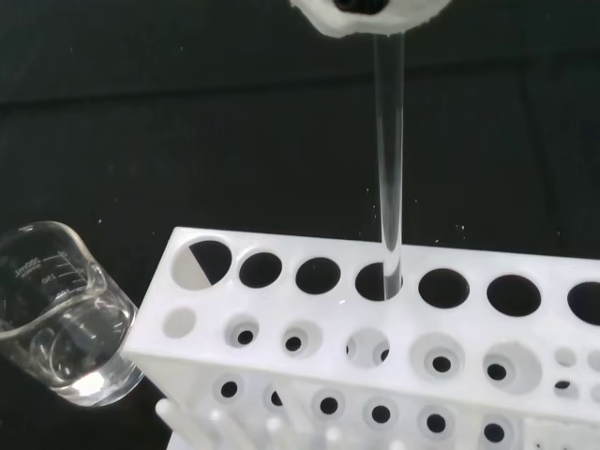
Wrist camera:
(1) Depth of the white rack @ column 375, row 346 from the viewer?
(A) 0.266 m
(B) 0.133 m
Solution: (A)
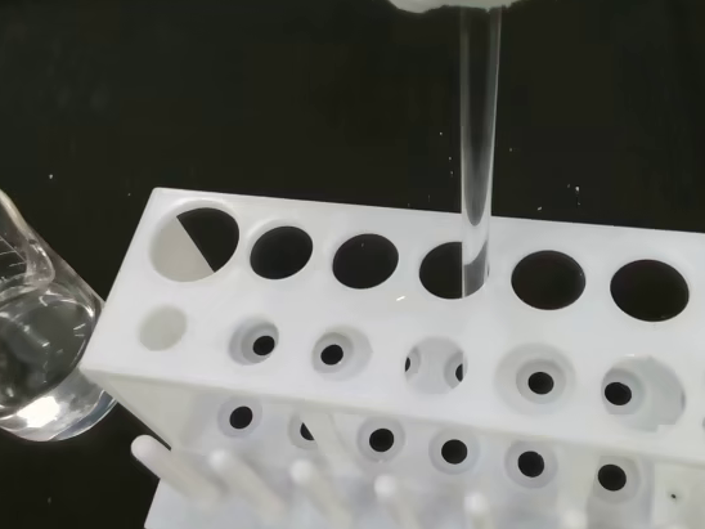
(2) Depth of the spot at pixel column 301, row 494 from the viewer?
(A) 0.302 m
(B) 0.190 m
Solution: (A)
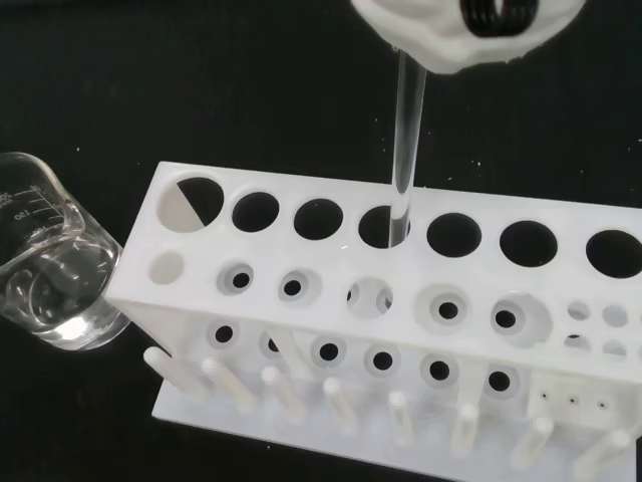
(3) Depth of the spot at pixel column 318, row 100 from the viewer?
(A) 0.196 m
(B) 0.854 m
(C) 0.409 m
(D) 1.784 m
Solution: (C)
